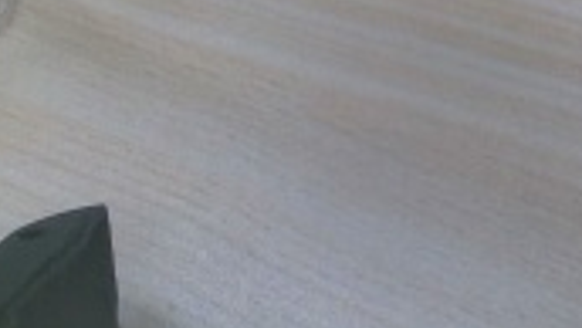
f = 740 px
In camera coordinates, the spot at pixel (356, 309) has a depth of 0.110 m.
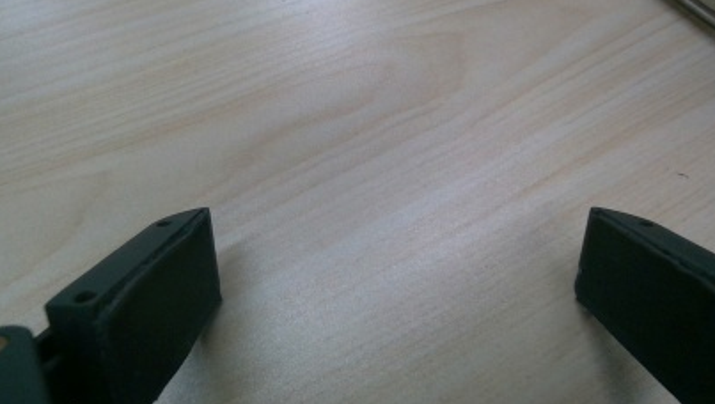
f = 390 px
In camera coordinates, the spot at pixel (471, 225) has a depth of 0.106 m.
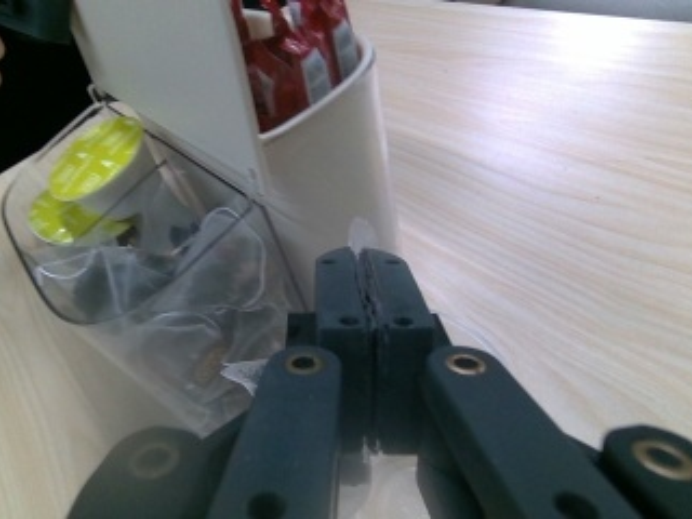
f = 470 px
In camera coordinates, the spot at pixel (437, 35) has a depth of 0.480 m.
